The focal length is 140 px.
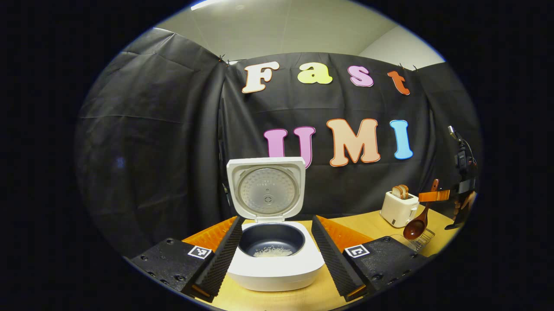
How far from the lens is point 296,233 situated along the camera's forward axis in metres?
0.38

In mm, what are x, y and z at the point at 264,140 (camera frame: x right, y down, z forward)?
(-73, -120, 843)

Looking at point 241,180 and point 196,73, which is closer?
point 241,180

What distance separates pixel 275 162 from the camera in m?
0.37

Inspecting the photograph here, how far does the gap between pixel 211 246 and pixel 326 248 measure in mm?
91

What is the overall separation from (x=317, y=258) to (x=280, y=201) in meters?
0.24

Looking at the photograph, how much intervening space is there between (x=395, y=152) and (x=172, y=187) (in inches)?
47.39

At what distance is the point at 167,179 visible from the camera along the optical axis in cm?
44.6

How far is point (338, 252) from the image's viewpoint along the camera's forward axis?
66mm

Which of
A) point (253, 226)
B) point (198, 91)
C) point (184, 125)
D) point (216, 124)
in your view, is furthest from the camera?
point (216, 124)

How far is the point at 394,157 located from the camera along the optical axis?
2.034 ft

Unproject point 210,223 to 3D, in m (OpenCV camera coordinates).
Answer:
(-0.388, 0.440, 0.663)

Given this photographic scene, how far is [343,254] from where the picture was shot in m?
0.07

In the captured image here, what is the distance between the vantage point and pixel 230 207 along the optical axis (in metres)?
0.83

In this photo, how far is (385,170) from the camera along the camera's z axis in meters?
0.64

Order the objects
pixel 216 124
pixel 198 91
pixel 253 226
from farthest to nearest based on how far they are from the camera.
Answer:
pixel 216 124
pixel 198 91
pixel 253 226

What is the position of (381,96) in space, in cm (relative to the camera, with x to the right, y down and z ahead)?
(68.6, -45.2, 61.8)

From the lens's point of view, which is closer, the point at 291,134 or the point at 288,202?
the point at 288,202

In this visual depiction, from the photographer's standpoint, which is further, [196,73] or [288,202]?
[196,73]

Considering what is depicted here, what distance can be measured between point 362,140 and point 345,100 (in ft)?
0.92

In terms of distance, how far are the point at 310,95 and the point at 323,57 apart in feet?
1.33

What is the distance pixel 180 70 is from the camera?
439mm

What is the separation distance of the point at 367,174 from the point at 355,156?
0.15m
